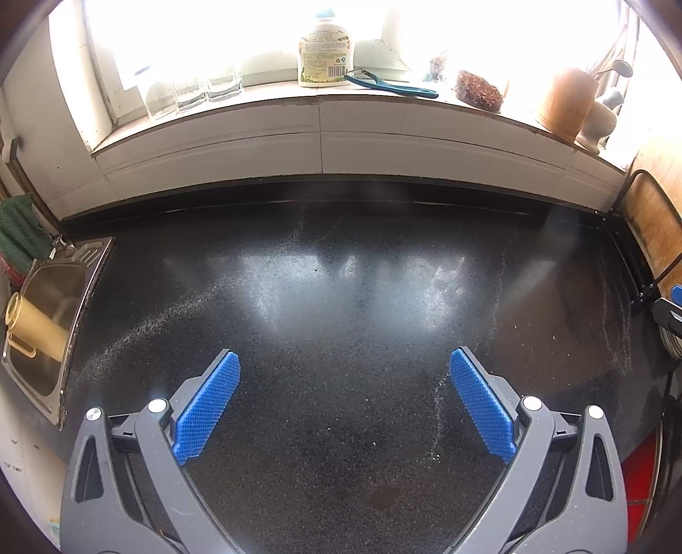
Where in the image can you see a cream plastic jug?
[34, 328]

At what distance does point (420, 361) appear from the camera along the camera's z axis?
10.72 inches

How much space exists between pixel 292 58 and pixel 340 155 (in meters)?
0.183

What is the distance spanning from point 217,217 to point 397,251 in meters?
0.295

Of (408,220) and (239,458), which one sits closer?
(239,458)

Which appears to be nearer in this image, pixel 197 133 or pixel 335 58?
pixel 335 58

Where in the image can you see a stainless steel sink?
(51, 307)

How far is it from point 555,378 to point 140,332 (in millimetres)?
572

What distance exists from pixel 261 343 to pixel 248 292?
7.2cm

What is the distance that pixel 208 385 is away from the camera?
0.083 m

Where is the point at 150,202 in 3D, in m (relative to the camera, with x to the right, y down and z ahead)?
(-0.372, -0.145, 0.393)

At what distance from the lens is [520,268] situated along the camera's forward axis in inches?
13.46

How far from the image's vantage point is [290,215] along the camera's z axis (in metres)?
0.394

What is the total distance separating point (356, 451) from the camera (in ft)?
0.722

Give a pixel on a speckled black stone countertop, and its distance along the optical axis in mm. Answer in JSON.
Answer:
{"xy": [341, 298], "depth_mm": 315}

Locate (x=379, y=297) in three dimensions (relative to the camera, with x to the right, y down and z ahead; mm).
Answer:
(45, 24, 316)

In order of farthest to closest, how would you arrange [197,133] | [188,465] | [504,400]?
1. [197,133]
2. [188,465]
3. [504,400]

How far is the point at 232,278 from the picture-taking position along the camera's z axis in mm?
331

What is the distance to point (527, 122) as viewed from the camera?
0.283 meters

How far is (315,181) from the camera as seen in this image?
38.5cm
